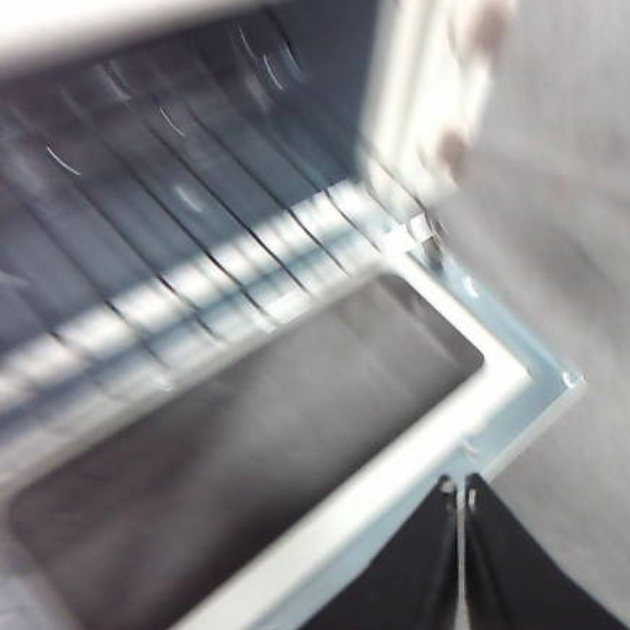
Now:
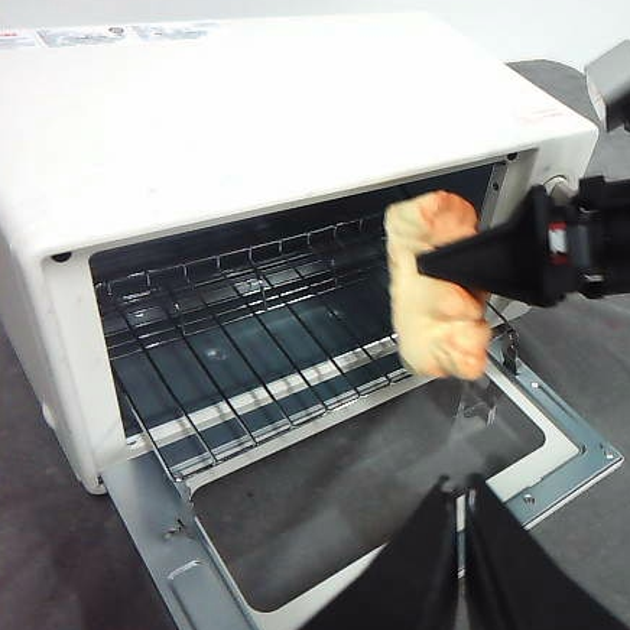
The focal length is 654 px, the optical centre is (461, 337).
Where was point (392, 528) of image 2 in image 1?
[299, 502]
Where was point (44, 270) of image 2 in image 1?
out of view
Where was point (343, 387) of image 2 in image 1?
[209, 318]
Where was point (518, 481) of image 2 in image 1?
[453, 428]
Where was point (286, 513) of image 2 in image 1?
[147, 502]
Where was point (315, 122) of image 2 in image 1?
out of view
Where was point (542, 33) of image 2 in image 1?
out of view
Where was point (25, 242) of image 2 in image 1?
out of view
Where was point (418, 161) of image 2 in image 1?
out of view
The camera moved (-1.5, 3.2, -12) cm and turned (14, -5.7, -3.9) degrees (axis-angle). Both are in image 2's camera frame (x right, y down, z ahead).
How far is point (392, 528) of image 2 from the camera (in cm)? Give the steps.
Match in image 1: (299, 502)
Lens distortion: small
Corrected for the turn = (299, 502) rotated by (-14, 5.7, 3.9) degrees = (338, 671)
Shift in y = 671 − 528 = 143 px
Pixels from centre = 671 − 337 = 334 px
Depth = (focal length × move down − pixels from centre × move ahead) ÷ shift = (654 × 3.2 − 334 × (-12)) ÷ 143 = (2092.8 − (-4008)) ÷ 143 = 6100.8 ÷ 143 = 42.7 cm
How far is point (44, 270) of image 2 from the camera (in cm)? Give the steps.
Match in image 1: out of view, so can't triangulate
Estimated depth ≈ 26.2 cm
